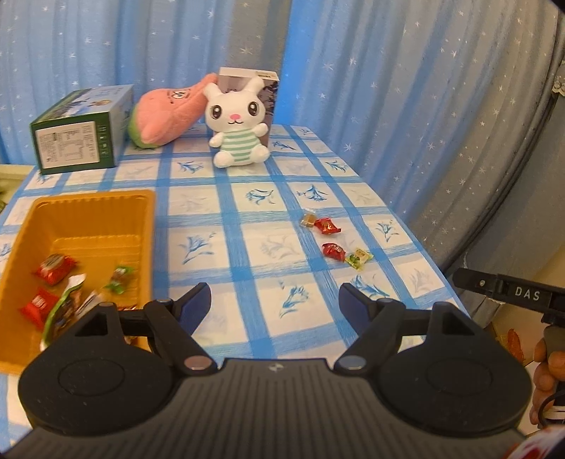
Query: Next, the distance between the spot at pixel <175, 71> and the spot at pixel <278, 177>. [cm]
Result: 51.3 cm
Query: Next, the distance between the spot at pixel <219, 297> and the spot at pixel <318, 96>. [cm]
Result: 70.6 cm
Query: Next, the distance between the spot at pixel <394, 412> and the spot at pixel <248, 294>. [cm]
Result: 30.4 cm
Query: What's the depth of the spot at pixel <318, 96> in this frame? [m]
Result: 0.772 m
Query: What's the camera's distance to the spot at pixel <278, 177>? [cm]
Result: 55.0 cm
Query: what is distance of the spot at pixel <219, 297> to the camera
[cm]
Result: 32.3 cm
